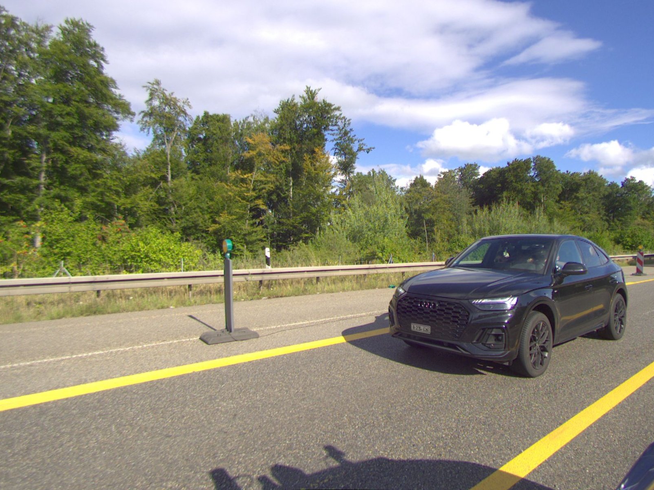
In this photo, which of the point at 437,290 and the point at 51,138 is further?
the point at 51,138

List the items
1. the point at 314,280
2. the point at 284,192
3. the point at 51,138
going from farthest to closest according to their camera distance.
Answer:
the point at 284,192
the point at 51,138
the point at 314,280

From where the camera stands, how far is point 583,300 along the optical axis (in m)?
5.15

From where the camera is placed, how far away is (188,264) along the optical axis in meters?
19.0

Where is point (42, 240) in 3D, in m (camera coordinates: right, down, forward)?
(-11.29, -0.18, 16.51)

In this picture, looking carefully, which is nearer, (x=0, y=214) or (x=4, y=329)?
(x=4, y=329)

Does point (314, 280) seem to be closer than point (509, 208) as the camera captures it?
Yes

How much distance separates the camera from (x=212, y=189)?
57215 millimetres

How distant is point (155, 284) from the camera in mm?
9501

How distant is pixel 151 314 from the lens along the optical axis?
8210mm

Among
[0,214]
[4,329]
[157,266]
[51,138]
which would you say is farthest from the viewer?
[0,214]

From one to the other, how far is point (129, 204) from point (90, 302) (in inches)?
1117

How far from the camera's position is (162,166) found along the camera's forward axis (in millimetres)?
53528

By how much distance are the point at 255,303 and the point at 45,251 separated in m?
12.1

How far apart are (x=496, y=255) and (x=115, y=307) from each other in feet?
25.1

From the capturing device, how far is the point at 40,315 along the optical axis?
8.05 metres

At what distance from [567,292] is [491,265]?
1865 mm

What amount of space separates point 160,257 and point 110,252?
1.92 m

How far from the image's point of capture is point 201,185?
187ft

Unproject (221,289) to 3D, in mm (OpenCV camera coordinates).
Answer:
(-2830, 1157, 11026)

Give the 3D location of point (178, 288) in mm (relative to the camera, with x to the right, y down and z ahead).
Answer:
(-3732, 1055, 10406)

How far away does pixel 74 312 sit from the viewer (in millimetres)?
8292

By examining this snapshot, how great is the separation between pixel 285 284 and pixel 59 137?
37148mm
